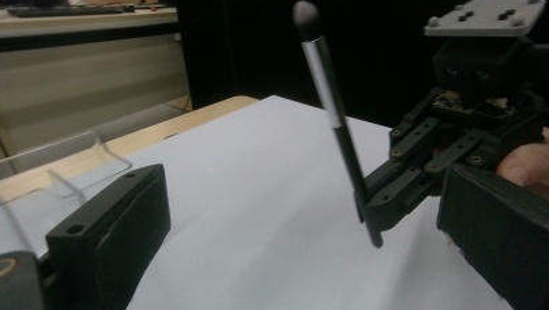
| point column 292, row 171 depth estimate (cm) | 40.4 |
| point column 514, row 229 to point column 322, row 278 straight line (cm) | 21.5 |
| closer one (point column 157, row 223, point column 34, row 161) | point column 157, row 223 |
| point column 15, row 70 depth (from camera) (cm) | 114.0 |
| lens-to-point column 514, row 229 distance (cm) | 6.5 |
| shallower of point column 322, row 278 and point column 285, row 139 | point column 322, row 278 |
